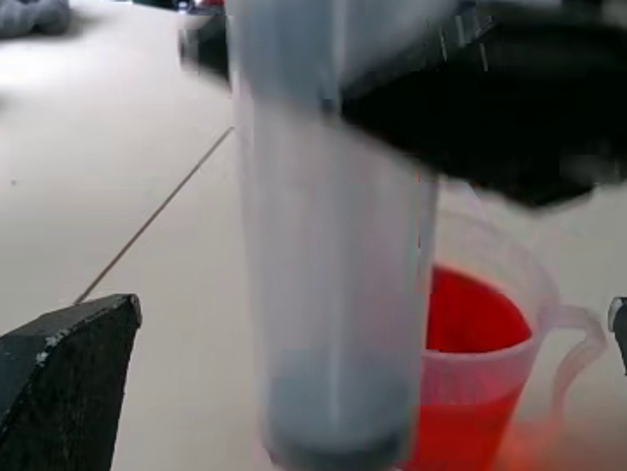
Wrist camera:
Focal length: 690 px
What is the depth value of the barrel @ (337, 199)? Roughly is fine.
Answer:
approx. 0.13 m
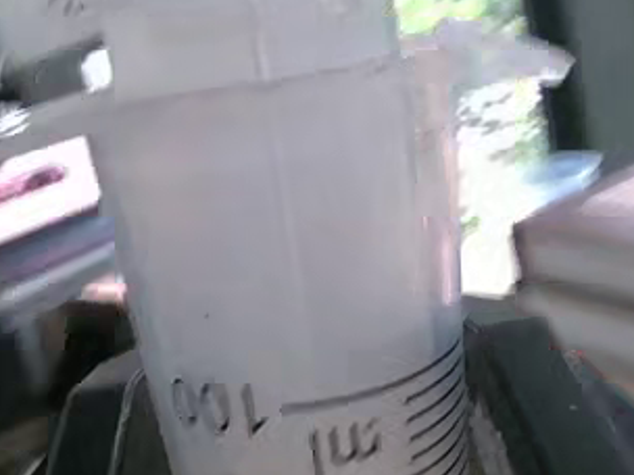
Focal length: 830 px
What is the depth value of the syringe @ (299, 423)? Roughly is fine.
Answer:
approx. 0.07 m
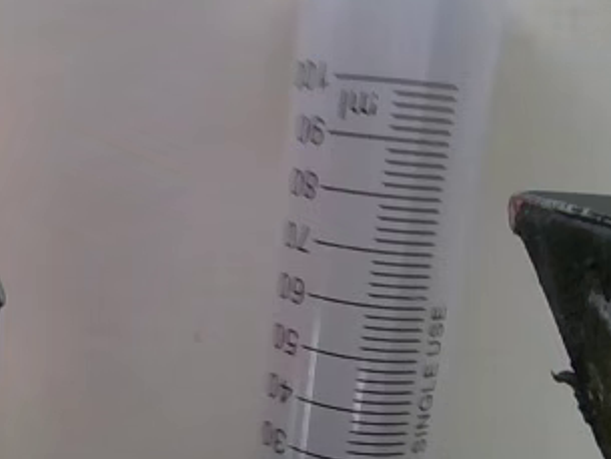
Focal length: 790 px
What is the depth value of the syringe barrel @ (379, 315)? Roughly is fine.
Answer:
approx. 0.13 m
